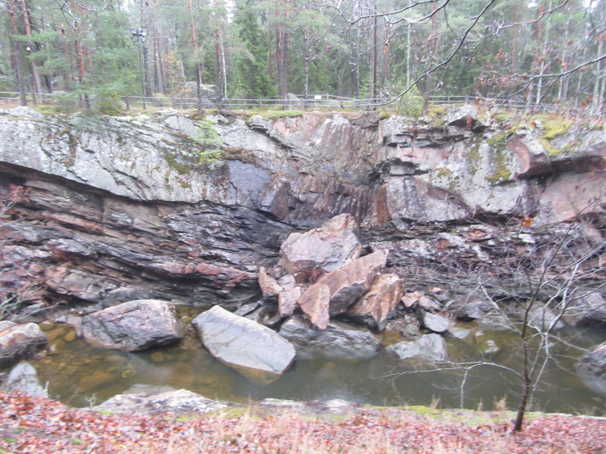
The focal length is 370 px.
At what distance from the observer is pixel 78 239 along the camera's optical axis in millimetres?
14703

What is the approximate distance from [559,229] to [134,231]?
17.0 metres

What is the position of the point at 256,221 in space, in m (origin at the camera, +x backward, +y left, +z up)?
(-16.20, 2.07, 0.25)

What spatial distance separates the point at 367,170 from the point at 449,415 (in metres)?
12.4

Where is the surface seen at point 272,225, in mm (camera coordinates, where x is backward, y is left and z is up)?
(-16500, 1365, 64)

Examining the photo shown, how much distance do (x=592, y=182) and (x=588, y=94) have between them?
12049 millimetres

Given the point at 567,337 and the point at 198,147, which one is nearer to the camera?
the point at 567,337

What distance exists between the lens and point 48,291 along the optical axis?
46.2 ft

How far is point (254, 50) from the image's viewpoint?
24.8 m

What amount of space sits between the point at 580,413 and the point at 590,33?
8619 millimetres

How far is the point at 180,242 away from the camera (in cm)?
1560

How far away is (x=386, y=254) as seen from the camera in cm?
1538

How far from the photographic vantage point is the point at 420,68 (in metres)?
20.2

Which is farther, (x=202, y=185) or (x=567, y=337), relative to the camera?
(x=202, y=185)

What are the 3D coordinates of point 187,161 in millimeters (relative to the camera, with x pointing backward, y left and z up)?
(-15898, 4996, 2846)

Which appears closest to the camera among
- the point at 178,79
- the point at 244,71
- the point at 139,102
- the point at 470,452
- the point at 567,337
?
the point at 470,452

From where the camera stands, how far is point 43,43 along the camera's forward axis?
17234mm

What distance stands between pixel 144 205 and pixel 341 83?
21.8 metres

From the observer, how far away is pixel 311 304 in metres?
12.9

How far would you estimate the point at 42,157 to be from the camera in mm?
14016

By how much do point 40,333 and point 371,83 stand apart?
62.8ft

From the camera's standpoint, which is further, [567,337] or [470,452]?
[567,337]

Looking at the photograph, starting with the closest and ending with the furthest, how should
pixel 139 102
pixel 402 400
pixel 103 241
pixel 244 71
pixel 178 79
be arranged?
1. pixel 402 400
2. pixel 103 241
3. pixel 139 102
4. pixel 244 71
5. pixel 178 79
